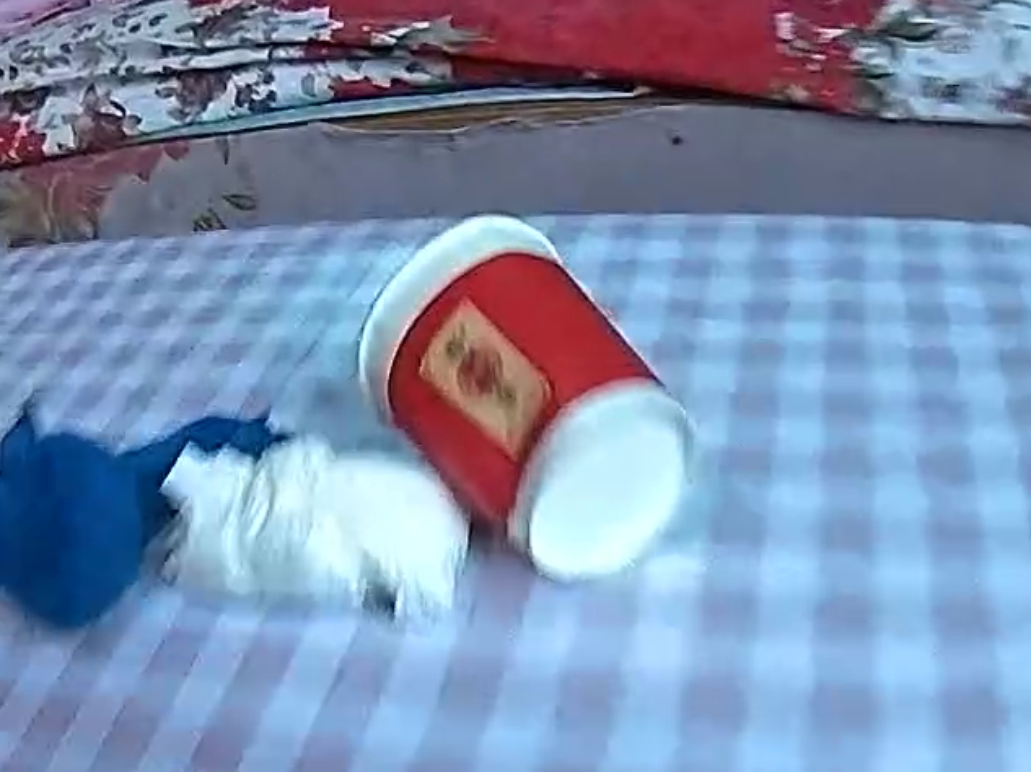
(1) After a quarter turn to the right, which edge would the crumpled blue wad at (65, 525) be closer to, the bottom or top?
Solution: top
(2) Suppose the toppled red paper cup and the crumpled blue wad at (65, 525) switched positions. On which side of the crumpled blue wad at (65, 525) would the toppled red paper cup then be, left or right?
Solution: left
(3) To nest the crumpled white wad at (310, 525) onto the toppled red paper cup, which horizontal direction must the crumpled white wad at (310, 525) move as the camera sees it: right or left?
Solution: right
